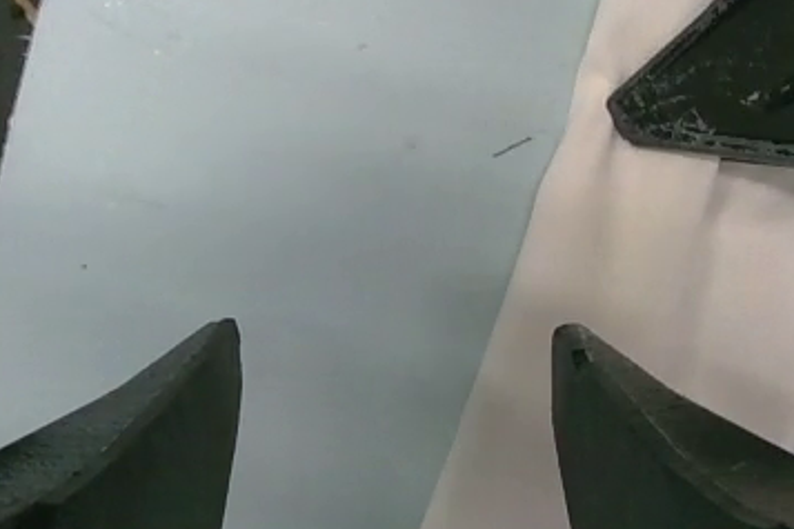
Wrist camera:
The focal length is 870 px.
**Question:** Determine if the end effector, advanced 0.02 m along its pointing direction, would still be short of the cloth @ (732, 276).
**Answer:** yes

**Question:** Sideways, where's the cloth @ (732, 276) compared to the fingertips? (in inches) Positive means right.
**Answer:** 3.2

